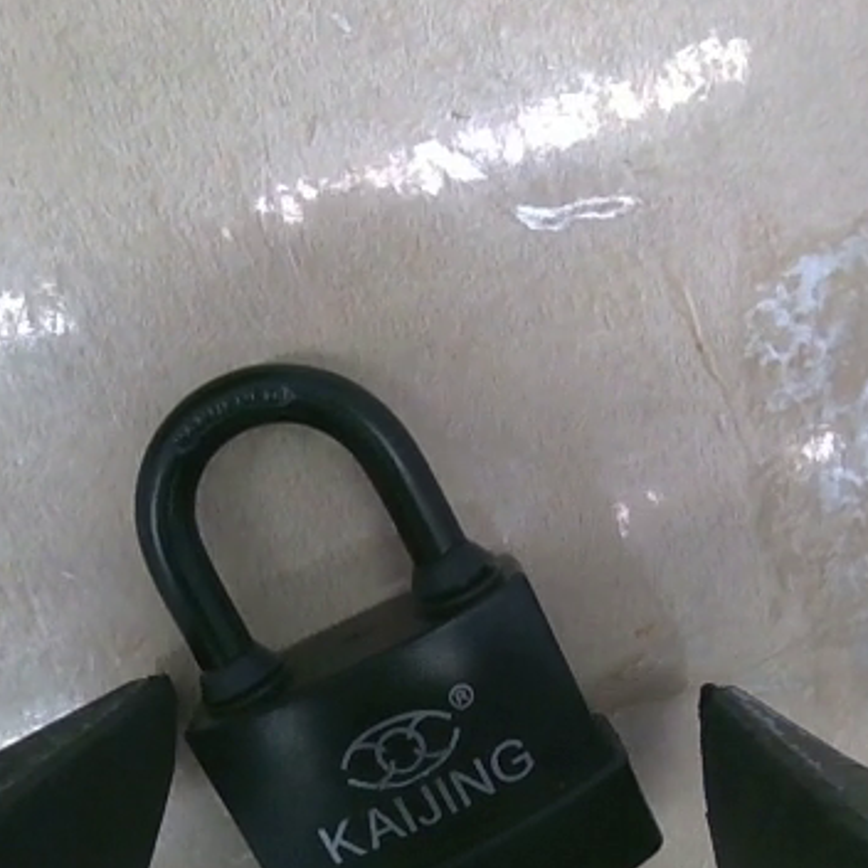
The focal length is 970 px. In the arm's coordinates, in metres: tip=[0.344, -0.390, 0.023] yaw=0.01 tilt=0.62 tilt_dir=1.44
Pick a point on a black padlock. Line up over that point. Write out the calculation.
Black padlock: at (425, 785)
Spot straight below the gripper: (433, 699)
Offset right in the picture ~ -0.002 m
Offset up in the picture ~ -0.005 m
Picture right, in the arm's axes = (cos(yaw), sin(yaw)) = (cos(0.01), sin(0.01)) = (1.000, 0.010)
Picture up, in the arm's axes = (-sin(yaw), cos(yaw)) = (-0.010, 1.000)
Move = offset right * picture right + offset up * picture up = -0.002 * (1.000, 0.010) + (-0.005) * (-0.010, 1.000) = (-0.002, -0.005) m
Goal = tip + move = (0.344, -0.390) + (-0.002, -0.005) = (0.342, -0.395) m
Length of the move = sqrt((-0.002)**2 + (-0.005)**2) = 0.005 m
Lined up before moving (within 0.02 m)? 0.005 < 0.02, so yes
